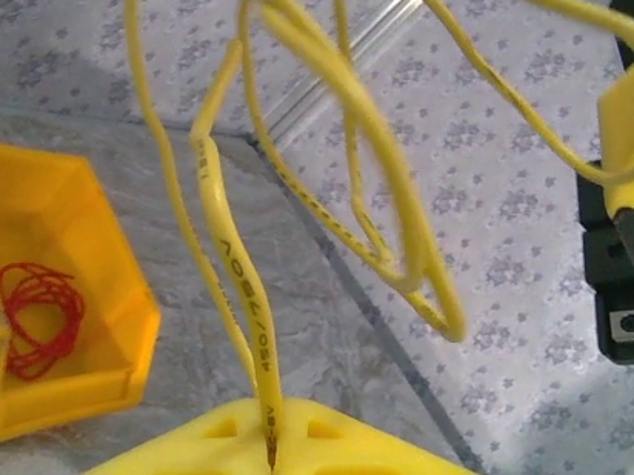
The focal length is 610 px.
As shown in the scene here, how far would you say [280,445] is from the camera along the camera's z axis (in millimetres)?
77

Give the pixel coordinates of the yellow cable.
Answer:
(237,298)

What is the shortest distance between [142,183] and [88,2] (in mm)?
186

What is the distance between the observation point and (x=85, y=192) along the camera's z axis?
0.431 meters

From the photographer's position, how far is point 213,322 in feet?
1.853

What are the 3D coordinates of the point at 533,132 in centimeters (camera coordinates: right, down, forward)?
(26.8, -13.1, 77.5)

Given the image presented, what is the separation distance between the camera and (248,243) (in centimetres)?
69.9

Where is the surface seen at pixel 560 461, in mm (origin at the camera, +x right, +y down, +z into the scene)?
(298, 275, 784)

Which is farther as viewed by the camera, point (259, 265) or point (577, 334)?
point (577, 334)

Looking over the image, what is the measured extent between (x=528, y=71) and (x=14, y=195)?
623 millimetres

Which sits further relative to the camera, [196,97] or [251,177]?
[251,177]

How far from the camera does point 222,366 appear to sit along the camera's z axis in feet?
1.761

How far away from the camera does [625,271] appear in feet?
0.661

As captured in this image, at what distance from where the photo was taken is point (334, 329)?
726 millimetres

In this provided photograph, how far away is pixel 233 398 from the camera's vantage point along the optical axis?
0.522m

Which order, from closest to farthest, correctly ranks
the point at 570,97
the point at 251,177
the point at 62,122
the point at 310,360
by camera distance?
the point at 62,122, the point at 310,360, the point at 570,97, the point at 251,177

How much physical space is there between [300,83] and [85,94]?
352 millimetres

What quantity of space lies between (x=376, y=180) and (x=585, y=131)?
272mm
